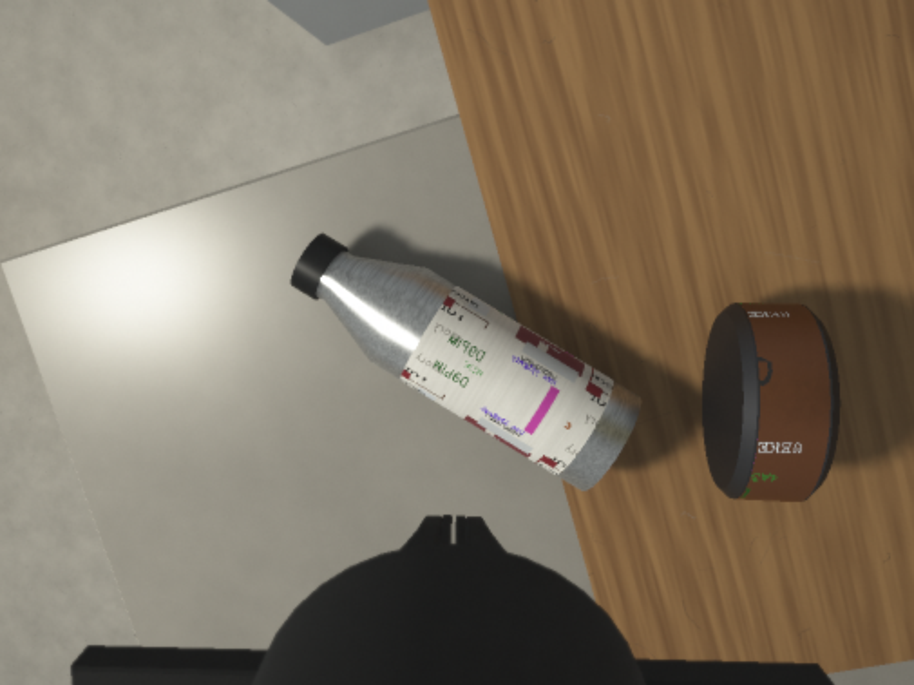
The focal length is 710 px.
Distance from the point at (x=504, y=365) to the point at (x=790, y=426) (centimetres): 11.7 cm
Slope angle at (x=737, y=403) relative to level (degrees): 88 degrees
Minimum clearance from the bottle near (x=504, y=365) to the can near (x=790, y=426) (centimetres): 3.2 cm
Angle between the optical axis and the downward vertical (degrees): 12 degrees
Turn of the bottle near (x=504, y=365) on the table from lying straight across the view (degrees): 30 degrees
